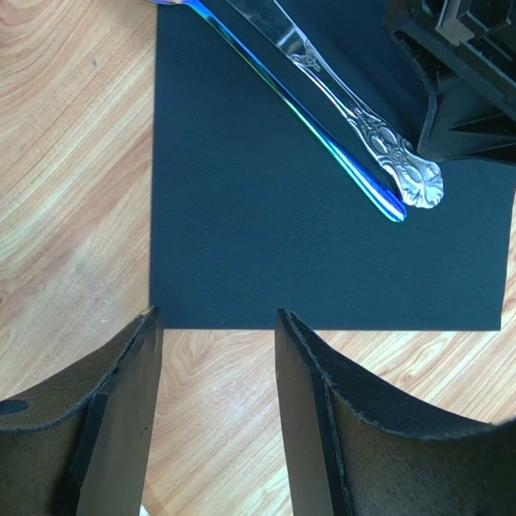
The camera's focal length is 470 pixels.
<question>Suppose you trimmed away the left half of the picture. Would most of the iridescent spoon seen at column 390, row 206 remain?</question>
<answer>yes</answer>
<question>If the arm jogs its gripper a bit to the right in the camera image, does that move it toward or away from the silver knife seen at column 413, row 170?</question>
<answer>toward</answer>
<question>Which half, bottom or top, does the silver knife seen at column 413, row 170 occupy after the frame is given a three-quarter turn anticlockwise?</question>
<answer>bottom</answer>
